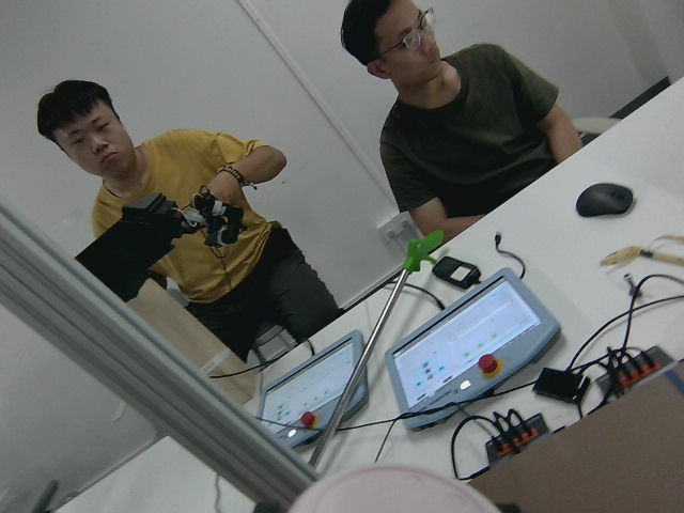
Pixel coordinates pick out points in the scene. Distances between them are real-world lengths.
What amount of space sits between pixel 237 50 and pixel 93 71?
0.629 m

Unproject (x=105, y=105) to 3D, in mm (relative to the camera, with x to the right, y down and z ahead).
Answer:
(-622, -391, 1291)

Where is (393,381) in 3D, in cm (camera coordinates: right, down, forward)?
(9.3, 23.3, 91.4)

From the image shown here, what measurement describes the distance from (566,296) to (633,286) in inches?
4.58

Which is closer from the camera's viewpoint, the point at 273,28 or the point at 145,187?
the point at 145,187

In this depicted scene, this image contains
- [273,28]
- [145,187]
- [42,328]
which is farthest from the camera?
[273,28]

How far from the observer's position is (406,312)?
110.6cm

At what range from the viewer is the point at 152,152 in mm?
1434

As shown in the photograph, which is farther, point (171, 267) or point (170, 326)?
point (171, 267)

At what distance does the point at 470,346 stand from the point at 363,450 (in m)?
0.264

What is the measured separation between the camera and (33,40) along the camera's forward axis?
2067mm

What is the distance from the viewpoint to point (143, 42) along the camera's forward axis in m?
2.102

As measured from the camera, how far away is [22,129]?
221.1cm

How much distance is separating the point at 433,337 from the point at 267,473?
492 mm

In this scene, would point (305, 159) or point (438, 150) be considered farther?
point (305, 159)

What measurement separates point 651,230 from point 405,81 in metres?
0.706

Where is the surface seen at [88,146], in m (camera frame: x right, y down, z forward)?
(-0.655, -0.278, 1.268)

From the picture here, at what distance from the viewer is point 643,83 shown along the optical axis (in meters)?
2.330

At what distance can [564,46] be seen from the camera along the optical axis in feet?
7.327

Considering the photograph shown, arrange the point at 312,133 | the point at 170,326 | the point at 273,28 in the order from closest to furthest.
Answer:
1. the point at 170,326
2. the point at 273,28
3. the point at 312,133

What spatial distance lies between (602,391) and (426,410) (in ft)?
0.869

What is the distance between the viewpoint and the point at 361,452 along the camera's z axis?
0.874 m

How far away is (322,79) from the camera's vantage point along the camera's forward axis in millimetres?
2213
